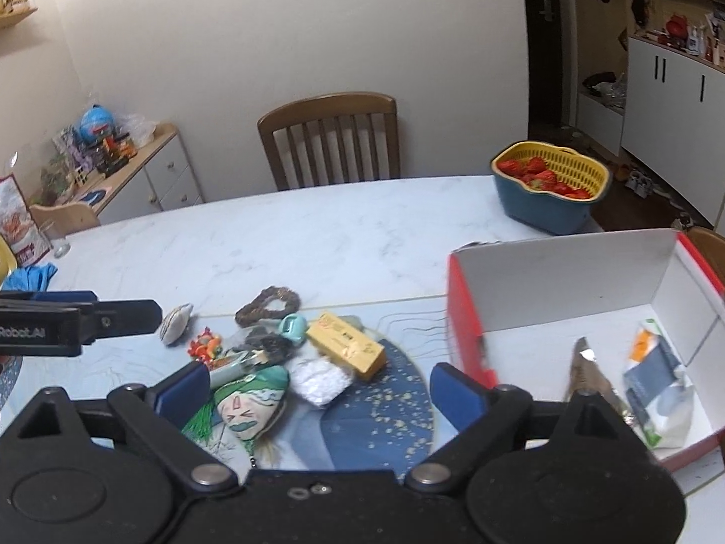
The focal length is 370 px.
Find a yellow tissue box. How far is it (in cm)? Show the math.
Location: (353, 350)
Opposite edges: (311, 323), (380, 368)
Size in pixels = √((380 − 311)² + (368 − 323)²) = 82 px
Physical size ≈ 7.8 cm
Depth = focal length × physical size / size in pixels = 370 × 7.8 / 82 = 35.2 cm
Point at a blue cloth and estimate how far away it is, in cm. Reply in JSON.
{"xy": [34, 278], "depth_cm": 59.5}
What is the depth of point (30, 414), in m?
0.06
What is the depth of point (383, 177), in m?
1.28
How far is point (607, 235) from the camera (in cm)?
27.7
